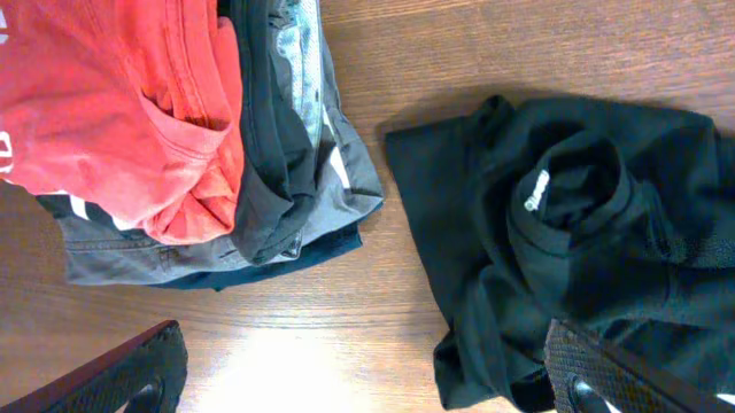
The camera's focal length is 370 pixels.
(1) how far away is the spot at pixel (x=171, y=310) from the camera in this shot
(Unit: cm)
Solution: approximately 38.4 cm
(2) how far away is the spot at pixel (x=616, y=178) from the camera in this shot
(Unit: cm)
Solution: approximately 26.2 cm
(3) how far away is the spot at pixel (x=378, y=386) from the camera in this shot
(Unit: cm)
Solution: approximately 35.2 cm
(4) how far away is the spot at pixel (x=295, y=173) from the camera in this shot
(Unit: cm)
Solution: approximately 26.5 cm
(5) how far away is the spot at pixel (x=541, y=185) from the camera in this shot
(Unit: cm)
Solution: approximately 25.8 cm
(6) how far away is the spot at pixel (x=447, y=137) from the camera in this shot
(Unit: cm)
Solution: approximately 28.9 cm
